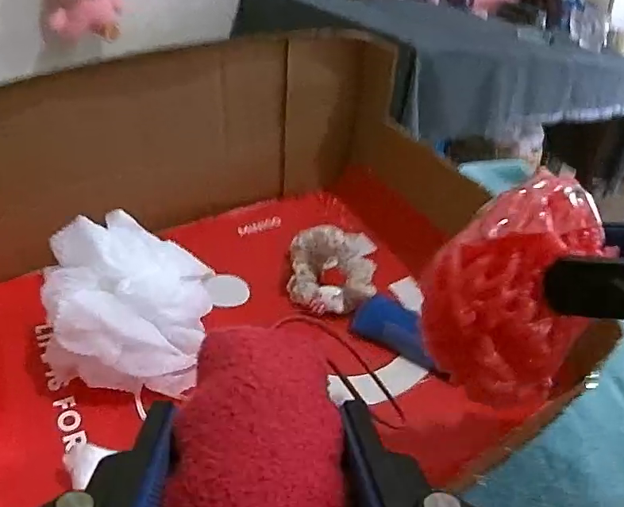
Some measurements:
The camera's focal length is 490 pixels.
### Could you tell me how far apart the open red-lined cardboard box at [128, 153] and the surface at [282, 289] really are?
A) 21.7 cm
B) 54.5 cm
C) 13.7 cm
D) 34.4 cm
C

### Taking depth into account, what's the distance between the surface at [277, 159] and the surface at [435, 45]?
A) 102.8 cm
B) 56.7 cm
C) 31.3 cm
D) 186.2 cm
B

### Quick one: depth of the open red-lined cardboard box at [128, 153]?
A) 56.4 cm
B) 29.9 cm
B

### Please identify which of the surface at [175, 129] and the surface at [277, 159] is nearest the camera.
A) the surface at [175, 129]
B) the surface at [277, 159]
A

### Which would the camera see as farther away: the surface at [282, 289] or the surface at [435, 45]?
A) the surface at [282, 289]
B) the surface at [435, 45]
B

